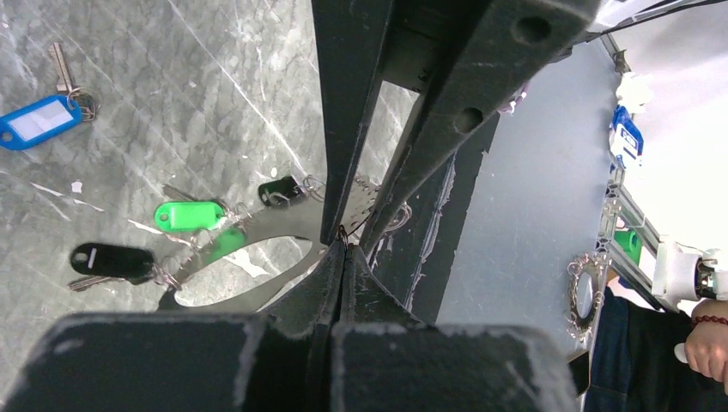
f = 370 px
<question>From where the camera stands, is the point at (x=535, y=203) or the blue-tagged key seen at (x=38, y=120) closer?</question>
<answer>The blue-tagged key seen at (x=38, y=120).</answer>
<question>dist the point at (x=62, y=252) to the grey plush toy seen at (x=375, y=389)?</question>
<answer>No grey plush toy in this image.</answer>
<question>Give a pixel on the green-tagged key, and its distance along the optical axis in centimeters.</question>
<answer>(x=187, y=215), 29 centimetres</answer>
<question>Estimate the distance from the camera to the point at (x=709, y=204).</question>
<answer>~90 centimetres.</answer>
